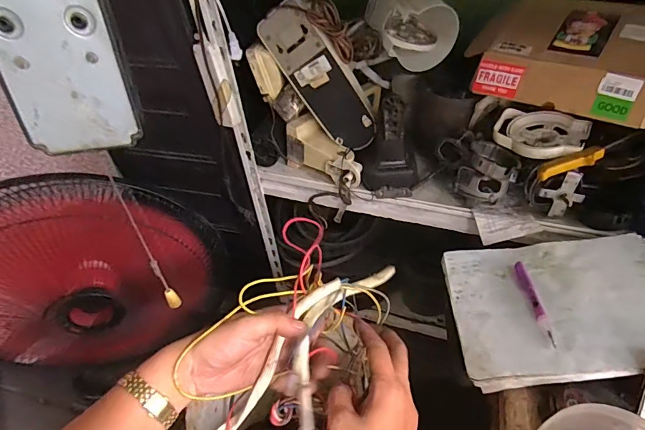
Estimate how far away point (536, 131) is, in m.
0.679
